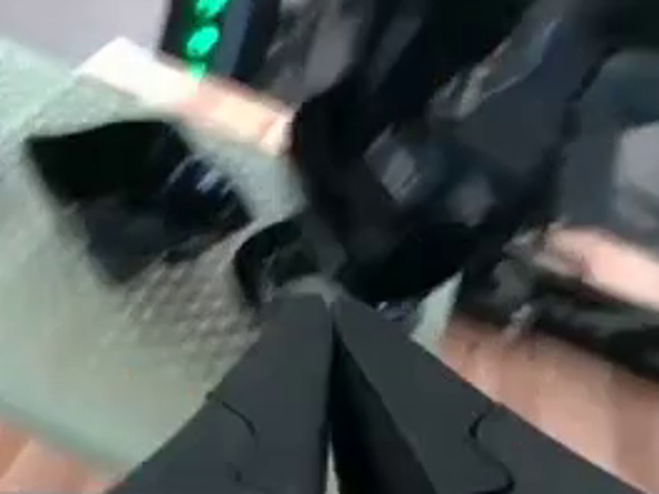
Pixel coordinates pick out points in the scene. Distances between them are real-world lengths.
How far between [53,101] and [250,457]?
444 millimetres

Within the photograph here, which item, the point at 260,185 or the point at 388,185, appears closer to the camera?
the point at 388,185

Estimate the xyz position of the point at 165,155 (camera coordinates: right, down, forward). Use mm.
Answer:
(-83, -46, 402)

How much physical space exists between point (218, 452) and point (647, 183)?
8.543 feet

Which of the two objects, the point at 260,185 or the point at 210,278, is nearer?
the point at 210,278

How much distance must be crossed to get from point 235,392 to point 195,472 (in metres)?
0.015

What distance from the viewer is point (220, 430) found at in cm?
6.8

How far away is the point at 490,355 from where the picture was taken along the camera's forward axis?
0.651m

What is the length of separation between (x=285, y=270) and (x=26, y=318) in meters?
0.115

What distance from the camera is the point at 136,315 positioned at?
14.06 inches

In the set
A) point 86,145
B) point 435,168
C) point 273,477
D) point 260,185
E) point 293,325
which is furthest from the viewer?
point 260,185

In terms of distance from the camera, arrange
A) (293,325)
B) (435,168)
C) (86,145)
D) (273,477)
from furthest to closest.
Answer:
1. (86,145)
2. (435,168)
3. (293,325)
4. (273,477)

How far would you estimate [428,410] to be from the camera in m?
0.074

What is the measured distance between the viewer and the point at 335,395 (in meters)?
0.091

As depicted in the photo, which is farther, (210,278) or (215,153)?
(215,153)

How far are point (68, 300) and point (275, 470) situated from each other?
0.310 m

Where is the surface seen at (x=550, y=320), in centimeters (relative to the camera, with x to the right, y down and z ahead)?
(17.9, 5.9, 68.3)

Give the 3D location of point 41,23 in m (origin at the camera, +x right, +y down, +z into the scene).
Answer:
(-0.983, -0.760, 2.643)

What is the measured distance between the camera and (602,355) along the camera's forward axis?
688 millimetres

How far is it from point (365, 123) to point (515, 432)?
0.258 m

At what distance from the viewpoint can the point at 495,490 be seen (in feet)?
0.202

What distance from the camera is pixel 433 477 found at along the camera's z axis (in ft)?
0.218

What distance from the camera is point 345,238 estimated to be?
0.339m
